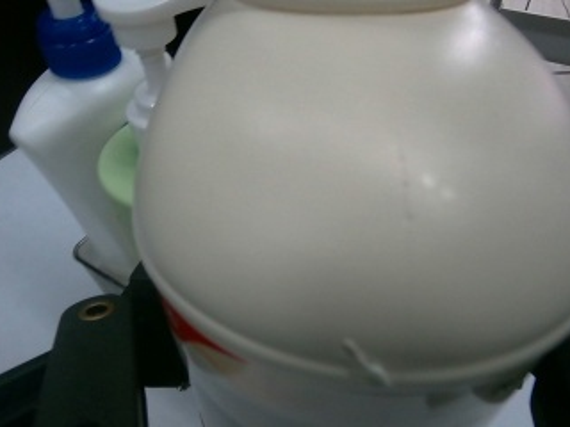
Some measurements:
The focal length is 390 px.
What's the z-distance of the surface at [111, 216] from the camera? I'd estimate 240 mm.
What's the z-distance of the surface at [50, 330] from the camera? I'd estimate 326 mm.
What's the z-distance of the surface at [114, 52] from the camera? I'd estimate 202 mm.
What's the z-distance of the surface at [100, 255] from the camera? I'd estimate 279 mm.
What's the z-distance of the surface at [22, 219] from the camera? I'd estimate 406 mm.
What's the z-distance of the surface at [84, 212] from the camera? I'd estimate 236 mm.
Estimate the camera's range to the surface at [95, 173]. That's 218 mm.
